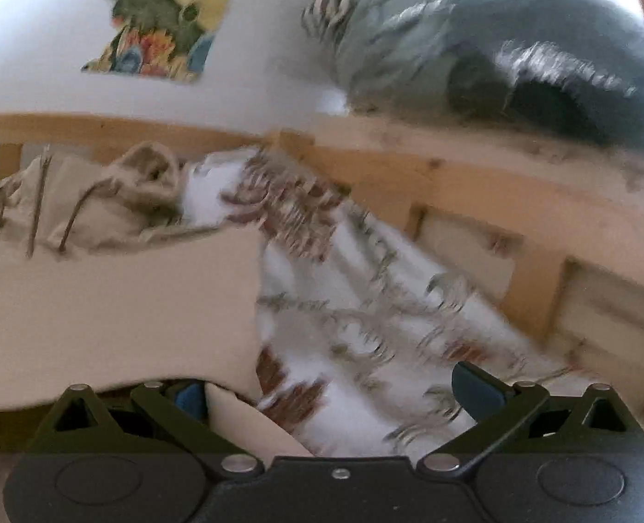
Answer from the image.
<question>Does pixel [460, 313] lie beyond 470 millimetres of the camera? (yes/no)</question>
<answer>no</answer>
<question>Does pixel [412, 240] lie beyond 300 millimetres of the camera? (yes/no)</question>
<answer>yes</answer>
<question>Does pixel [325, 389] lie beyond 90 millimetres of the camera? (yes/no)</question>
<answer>yes</answer>
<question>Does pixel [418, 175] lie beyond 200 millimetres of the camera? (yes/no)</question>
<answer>yes</answer>
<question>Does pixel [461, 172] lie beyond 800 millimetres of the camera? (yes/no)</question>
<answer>no</answer>
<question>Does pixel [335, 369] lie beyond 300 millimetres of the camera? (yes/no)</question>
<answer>no</answer>
